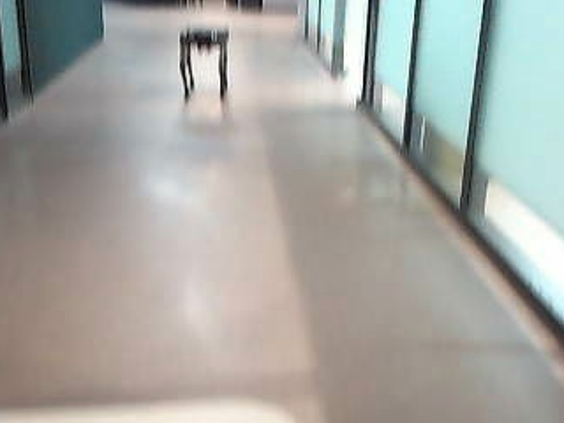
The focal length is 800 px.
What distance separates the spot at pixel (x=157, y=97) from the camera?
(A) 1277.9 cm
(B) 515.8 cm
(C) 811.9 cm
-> B
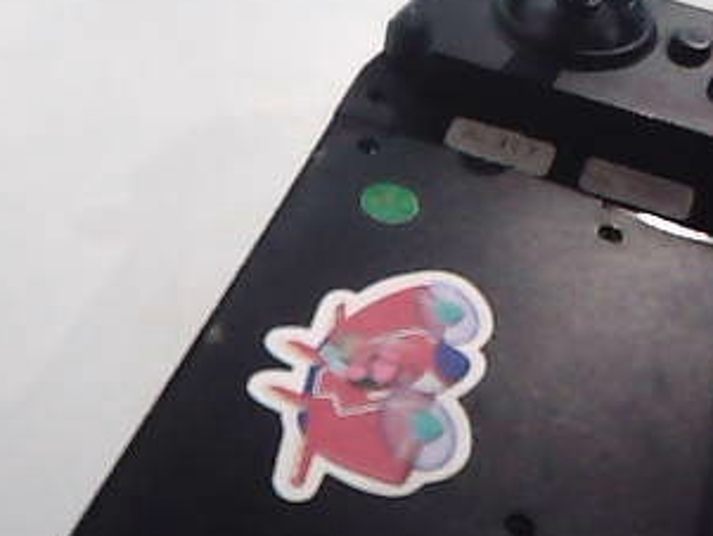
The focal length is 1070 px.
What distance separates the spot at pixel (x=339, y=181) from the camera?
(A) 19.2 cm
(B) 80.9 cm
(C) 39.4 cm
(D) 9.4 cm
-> A
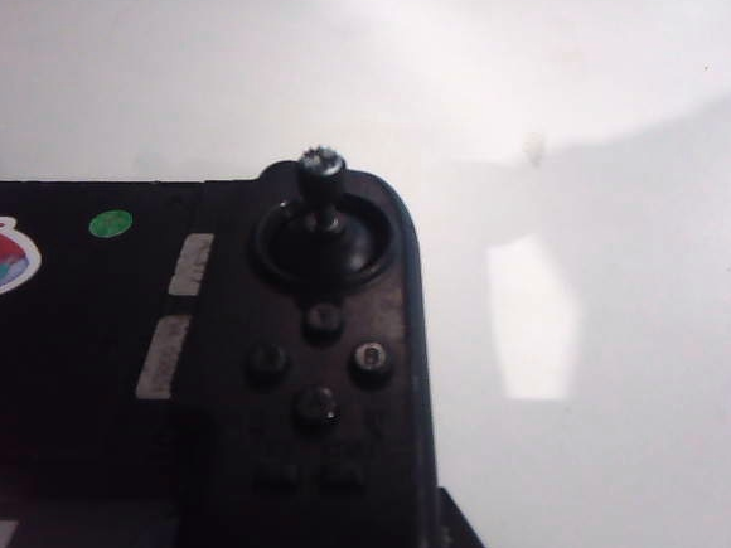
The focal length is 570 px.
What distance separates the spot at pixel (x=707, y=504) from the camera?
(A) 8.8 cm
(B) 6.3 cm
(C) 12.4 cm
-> C
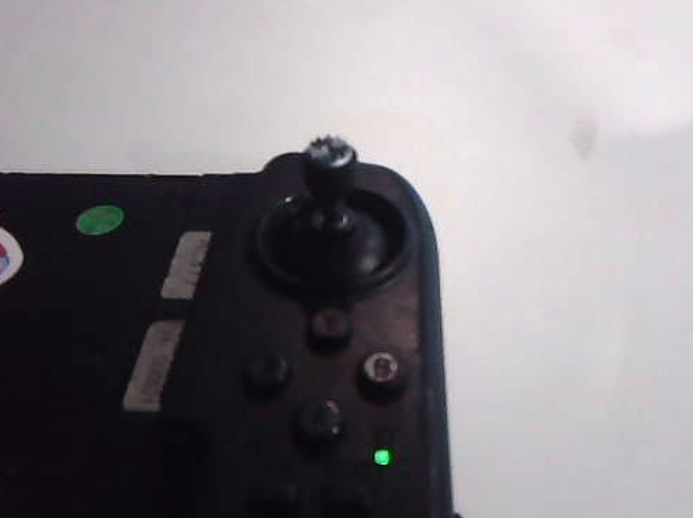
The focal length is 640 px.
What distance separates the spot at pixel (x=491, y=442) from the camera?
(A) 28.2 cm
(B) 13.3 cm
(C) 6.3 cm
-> B
